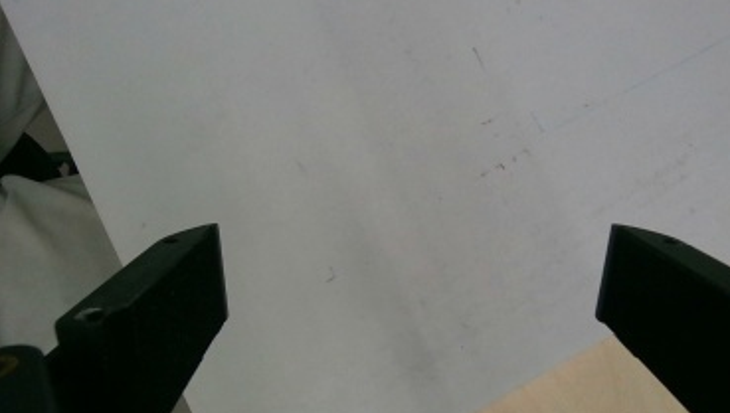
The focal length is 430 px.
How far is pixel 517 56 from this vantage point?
262 millimetres

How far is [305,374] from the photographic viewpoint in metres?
0.235

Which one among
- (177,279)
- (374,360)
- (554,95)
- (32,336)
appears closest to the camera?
(177,279)

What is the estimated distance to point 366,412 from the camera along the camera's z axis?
23.3 centimetres

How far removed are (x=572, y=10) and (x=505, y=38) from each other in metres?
0.048

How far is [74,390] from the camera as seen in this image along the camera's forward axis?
61 mm

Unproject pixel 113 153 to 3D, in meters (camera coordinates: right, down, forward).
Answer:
(-0.143, -0.030, 0.247)

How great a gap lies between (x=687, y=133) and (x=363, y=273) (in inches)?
8.52

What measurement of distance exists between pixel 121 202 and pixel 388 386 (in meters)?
0.182

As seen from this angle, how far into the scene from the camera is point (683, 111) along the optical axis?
0.262 meters

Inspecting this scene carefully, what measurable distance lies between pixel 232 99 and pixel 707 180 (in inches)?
11.38

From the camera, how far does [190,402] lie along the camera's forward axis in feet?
0.757

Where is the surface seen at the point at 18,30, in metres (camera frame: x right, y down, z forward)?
(-0.201, -0.102, 0.254)

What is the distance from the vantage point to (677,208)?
0.834 ft

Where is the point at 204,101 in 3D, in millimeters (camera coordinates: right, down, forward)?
(-93, -61, 252)

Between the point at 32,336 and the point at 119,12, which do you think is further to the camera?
the point at 32,336

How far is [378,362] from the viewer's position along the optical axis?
237mm

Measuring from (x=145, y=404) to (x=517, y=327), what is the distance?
21.6 cm

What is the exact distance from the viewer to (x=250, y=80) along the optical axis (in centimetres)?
25.5

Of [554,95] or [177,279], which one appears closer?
[177,279]

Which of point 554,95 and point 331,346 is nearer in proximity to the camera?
point 331,346

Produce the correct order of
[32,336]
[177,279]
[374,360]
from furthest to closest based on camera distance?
[32,336] → [374,360] → [177,279]

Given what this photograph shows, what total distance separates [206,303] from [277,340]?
0.160 meters
